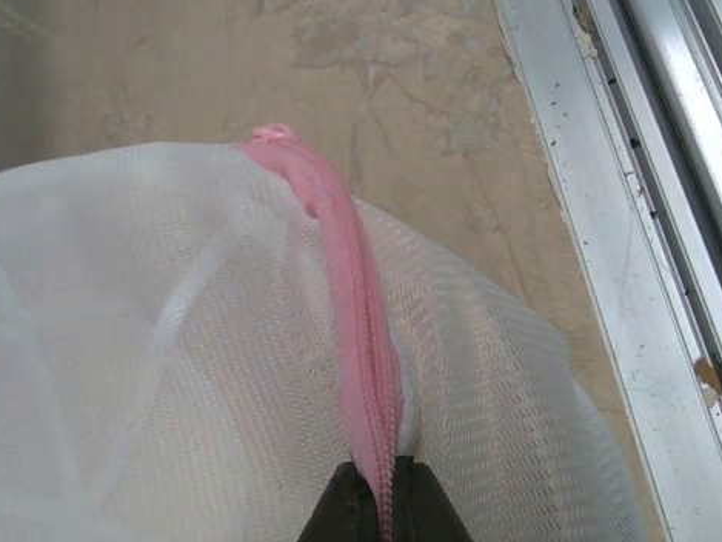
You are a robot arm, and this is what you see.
Behind the spot at pixel <539, 105>, at a greater camera distance, sits the spot at pixel <26, 66>, by 15.9 cm.
Between the spot at pixel <681, 208> and the spot at pixel <521, 46>, the nearer to the camera turns out to be the spot at pixel <681, 208>.
The spot at pixel <376, 50> has a depth from the camera of 23.9 cm.
From where the picture was taken, the spot at pixel <437, 533> is about 6.9 cm away.
The camera sees the spot at pixel <615, 25> at a depth of 20.0 cm.
From the spot at pixel <376, 50> to the spot at pixel <437, 533> it is 20.7 cm.
